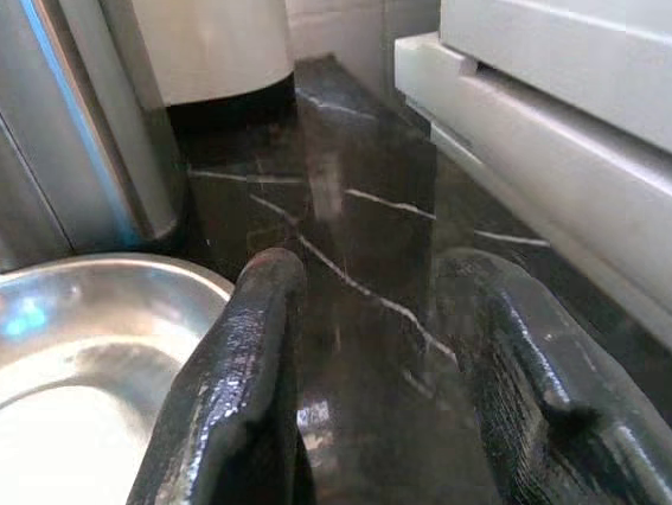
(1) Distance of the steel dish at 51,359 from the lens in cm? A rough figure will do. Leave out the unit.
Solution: 20
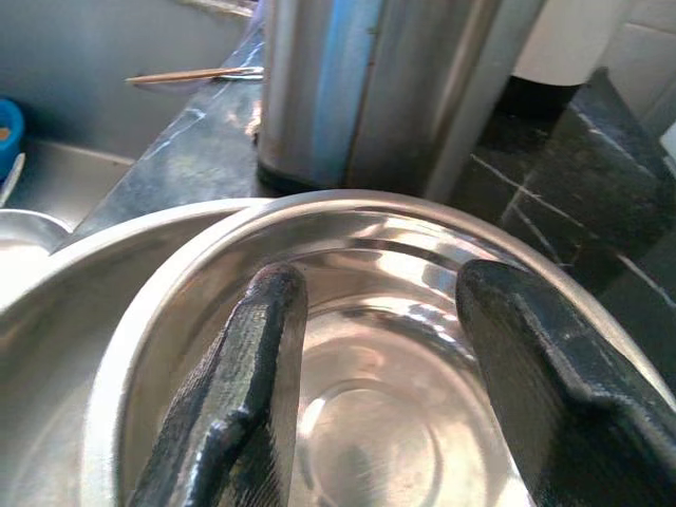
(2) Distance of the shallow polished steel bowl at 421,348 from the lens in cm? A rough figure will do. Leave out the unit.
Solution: 15
